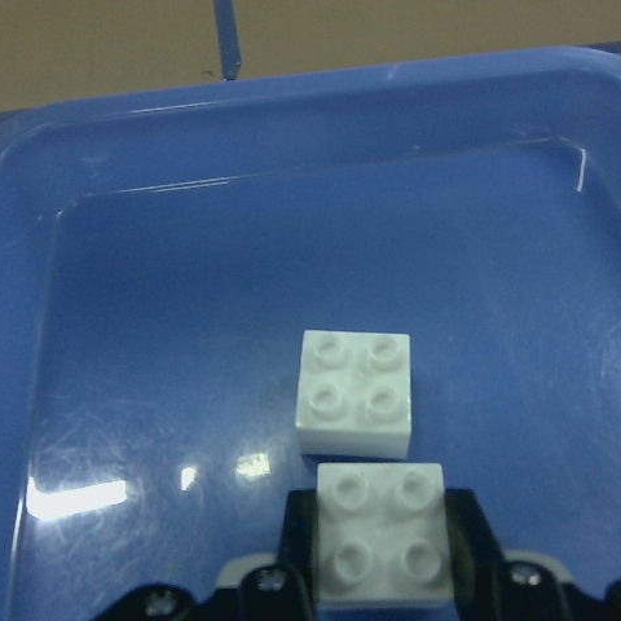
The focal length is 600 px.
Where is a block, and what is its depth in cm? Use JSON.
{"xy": [355, 375], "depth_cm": 17.2}
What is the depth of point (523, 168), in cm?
24.6
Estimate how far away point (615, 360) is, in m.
0.20
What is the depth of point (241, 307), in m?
0.21
